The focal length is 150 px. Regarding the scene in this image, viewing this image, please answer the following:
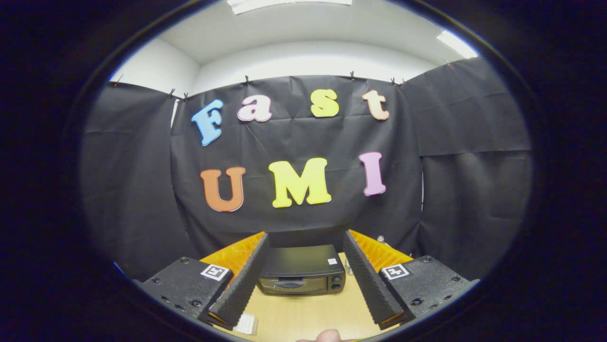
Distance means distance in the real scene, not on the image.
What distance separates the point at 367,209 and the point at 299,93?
107.3cm

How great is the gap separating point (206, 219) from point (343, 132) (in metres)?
1.15

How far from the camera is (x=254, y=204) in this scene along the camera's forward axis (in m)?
0.88

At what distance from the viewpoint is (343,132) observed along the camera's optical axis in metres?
1.01

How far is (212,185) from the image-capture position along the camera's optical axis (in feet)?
2.79

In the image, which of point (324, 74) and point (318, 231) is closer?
point (318, 231)

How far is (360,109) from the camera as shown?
1046mm

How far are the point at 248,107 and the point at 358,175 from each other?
946mm

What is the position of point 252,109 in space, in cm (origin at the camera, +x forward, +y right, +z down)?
(94.9, -39.4, -52.2)

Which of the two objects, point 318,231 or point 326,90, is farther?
point 326,90

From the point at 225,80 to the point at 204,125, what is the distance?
0.54 metres

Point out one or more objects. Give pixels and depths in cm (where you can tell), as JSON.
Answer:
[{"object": "black toaster oven", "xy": [301, 271], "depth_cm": 44.1}, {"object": "light wooden table", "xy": [308, 313]}]

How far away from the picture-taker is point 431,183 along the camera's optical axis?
0.90 m

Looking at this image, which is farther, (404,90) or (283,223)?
(404,90)

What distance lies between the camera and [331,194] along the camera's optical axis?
0.94 m

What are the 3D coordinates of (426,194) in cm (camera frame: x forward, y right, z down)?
(95.8, 96.8, 20.2)

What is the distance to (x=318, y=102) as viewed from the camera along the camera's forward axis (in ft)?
3.33

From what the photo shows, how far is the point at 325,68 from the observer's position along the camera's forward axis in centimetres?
107.7
